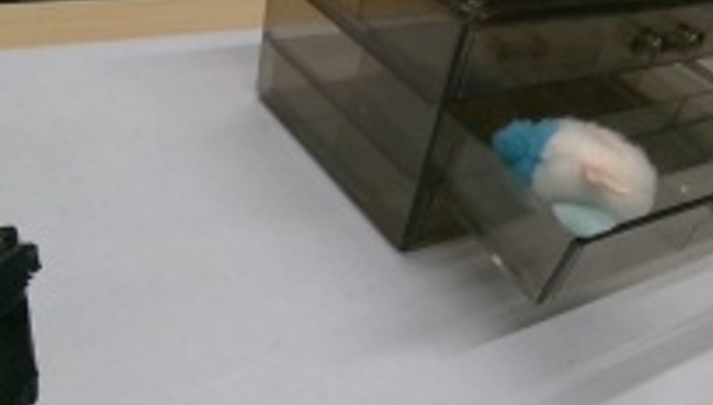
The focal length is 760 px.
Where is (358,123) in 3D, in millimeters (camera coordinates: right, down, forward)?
(1, -33, 322)

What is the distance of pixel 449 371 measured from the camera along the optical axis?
268mm

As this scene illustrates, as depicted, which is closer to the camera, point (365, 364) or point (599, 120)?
point (365, 364)

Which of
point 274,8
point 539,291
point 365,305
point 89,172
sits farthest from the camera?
point 274,8

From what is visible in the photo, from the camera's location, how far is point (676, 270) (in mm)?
341

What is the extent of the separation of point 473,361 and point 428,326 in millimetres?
22

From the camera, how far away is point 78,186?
313 mm

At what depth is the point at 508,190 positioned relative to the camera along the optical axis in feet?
0.858

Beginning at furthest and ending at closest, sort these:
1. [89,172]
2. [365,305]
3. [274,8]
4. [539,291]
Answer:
[274,8] → [89,172] → [365,305] → [539,291]

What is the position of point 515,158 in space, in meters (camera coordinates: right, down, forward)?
(0.055, -0.015, 0.265)

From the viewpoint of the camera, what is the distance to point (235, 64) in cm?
42.1

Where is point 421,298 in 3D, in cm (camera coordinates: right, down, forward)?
(2.5, 3.8, 29.7)

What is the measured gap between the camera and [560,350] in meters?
0.286

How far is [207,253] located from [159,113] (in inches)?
4.03

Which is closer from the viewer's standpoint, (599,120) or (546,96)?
(546,96)

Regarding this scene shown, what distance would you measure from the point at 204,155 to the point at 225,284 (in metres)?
0.086

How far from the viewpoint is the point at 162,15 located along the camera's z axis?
495 mm

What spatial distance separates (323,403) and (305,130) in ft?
0.496

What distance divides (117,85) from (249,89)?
6.7 centimetres

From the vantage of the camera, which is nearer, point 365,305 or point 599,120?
point 365,305

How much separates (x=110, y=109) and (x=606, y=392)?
0.832ft

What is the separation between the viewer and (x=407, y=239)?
0.313 metres

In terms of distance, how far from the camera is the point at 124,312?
26.3cm
